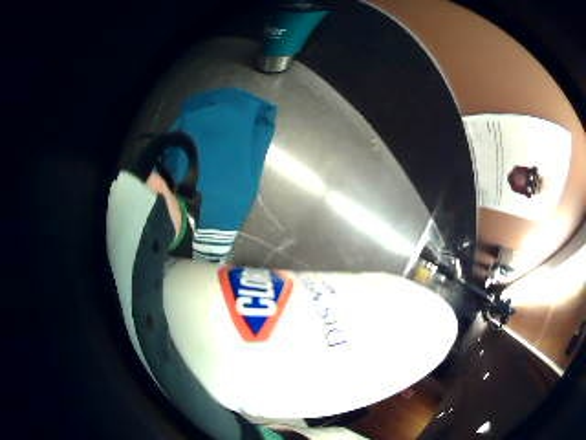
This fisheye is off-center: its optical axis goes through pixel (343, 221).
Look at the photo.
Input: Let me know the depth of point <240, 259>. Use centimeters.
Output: Maybe 22.7 cm.
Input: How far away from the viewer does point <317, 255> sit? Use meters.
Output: It's about 0.294 m away.
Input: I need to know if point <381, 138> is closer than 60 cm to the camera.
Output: yes
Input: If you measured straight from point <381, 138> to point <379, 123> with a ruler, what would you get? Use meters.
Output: My estimate is 0.039 m.
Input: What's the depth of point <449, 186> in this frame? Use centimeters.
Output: Looks like 31.2 cm.
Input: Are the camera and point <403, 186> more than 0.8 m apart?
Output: no
